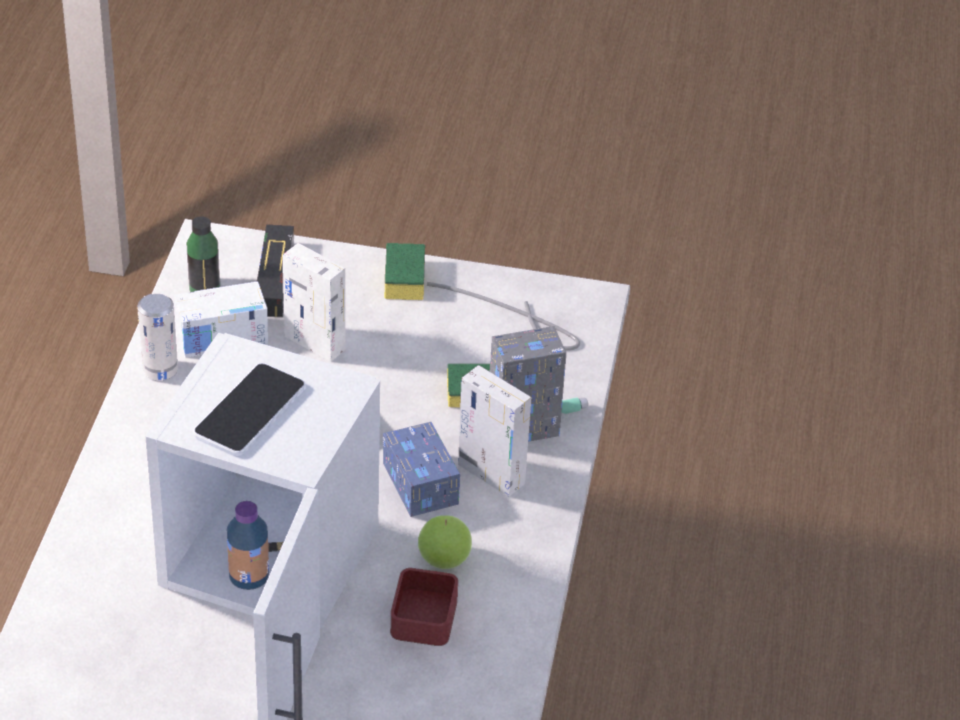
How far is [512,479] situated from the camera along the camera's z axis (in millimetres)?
3303

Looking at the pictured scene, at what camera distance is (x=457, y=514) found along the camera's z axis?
329.3 centimetres

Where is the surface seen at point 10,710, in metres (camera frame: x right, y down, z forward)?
(-0.609, 0.454, 3.004)

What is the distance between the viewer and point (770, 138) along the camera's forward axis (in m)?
5.163

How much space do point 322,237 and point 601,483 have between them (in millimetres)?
894

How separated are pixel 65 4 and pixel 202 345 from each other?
107.5 cm

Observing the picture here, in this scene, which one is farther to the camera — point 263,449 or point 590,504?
point 590,504

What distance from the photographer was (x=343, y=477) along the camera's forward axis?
119.47 inches

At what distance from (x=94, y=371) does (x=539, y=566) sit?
1.563 metres

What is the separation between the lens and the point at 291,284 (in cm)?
347.2

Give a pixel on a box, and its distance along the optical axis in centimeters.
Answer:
(421,469), 326.8 centimeters

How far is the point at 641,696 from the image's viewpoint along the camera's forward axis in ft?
13.035

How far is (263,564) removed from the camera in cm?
313.2

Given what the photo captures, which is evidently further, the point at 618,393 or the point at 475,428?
the point at 618,393

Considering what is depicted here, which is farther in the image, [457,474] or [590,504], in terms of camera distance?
[590,504]

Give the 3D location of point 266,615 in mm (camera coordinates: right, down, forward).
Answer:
(-256, 306, 2775)

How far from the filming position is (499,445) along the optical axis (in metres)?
3.272

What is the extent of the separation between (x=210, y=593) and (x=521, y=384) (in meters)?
0.540
